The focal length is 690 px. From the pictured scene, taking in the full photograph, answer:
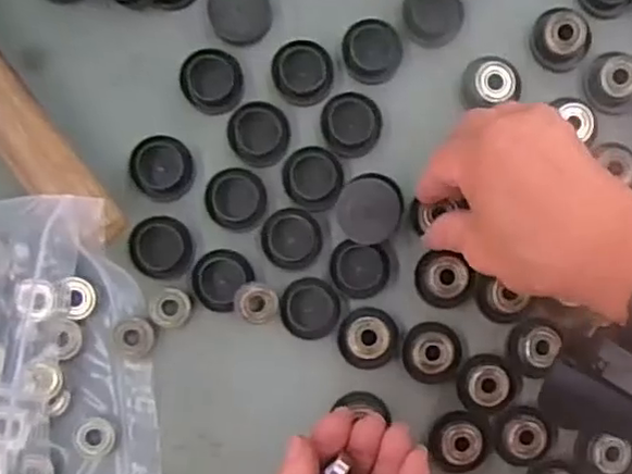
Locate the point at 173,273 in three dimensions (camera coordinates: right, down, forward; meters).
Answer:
(-0.072, 0.021, 0.368)

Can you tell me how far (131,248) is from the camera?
0.365m

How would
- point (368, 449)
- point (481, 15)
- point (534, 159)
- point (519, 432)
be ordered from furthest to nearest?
point (481, 15), point (519, 432), point (368, 449), point (534, 159)

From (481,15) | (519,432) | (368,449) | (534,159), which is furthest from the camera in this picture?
(481,15)

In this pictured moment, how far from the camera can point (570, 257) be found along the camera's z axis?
26.4 centimetres

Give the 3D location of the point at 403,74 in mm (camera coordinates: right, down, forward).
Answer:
(49, -85, 384)

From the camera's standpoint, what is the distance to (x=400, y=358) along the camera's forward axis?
1.161ft

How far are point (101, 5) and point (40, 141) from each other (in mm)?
89

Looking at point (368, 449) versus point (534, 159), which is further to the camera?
point (368, 449)

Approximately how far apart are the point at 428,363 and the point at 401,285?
45mm

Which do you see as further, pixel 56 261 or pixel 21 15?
pixel 21 15

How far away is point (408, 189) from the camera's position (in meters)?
0.364

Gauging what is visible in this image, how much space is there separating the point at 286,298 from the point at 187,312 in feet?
0.173

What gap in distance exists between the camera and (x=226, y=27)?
0.385 metres

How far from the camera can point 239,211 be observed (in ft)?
1.218

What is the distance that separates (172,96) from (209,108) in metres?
0.022

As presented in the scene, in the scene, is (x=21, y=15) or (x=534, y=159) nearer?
(x=534, y=159)

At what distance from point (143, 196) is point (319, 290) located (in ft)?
0.340

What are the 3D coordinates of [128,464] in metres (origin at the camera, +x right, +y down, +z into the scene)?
(-0.096, 0.120, 0.356)

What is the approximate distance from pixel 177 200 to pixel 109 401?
0.362 ft

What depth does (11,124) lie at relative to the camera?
14.04 inches

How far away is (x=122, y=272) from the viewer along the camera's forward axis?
1.178 feet

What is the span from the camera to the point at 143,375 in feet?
1.191
